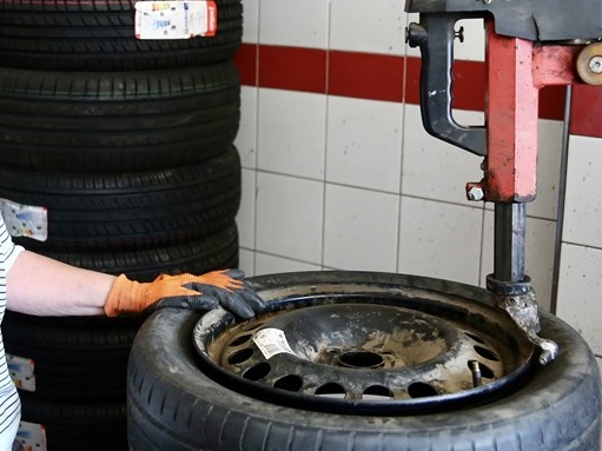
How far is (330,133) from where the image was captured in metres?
3.03

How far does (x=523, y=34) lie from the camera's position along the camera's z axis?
1.49 meters

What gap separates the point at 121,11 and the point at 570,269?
120 cm

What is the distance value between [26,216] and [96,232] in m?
0.18

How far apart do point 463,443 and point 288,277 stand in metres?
0.65

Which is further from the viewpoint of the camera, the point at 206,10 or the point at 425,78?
the point at 206,10

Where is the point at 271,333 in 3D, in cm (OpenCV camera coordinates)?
(-4, 16, 163)

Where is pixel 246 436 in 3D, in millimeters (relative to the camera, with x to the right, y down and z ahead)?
(-65, 249, 1327)

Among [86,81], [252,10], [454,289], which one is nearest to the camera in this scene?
[454,289]

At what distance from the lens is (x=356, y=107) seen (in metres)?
2.95

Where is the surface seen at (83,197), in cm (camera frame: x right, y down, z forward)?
(-53, -7, 267)

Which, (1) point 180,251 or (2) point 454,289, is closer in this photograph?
(2) point 454,289

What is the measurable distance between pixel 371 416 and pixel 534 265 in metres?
1.38

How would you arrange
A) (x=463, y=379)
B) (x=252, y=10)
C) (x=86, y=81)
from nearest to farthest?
(x=463, y=379), (x=86, y=81), (x=252, y=10)

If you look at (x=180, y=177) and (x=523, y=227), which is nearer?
(x=523, y=227)

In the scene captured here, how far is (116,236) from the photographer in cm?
270

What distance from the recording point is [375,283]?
189 centimetres

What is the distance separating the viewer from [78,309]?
1.98 m

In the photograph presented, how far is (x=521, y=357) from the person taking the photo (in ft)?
5.37

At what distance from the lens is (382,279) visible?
1.90m

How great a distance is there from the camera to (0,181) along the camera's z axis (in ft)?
8.88

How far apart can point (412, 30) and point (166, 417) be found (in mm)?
608

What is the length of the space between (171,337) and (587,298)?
1282 millimetres
